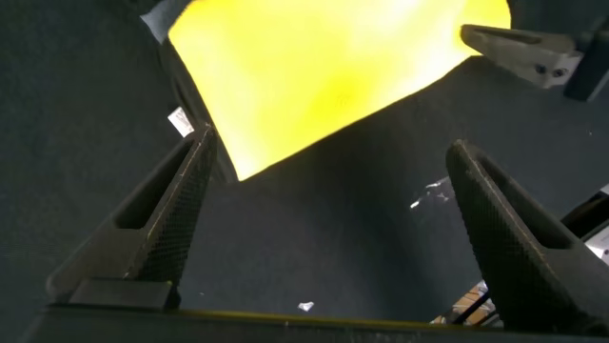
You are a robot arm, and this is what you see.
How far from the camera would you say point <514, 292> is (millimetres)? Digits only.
80
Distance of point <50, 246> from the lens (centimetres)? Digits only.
24.8
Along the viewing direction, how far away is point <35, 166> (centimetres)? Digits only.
23.3
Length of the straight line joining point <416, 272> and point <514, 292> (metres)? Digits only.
0.284
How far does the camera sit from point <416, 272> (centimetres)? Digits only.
34.1
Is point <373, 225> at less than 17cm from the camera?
No.
